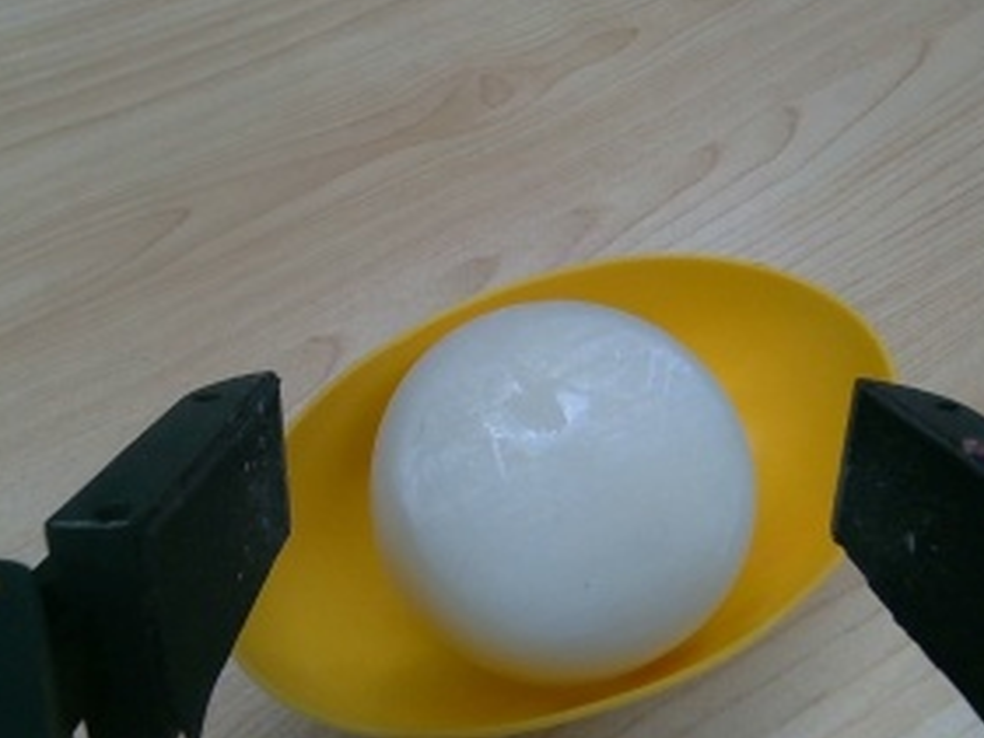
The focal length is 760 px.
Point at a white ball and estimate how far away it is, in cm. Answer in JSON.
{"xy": [565, 473], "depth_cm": 11.7}
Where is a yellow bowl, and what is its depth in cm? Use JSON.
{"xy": [344, 652], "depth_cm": 13.2}
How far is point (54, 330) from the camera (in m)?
0.204
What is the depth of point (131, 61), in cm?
25.3
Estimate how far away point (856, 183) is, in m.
0.235
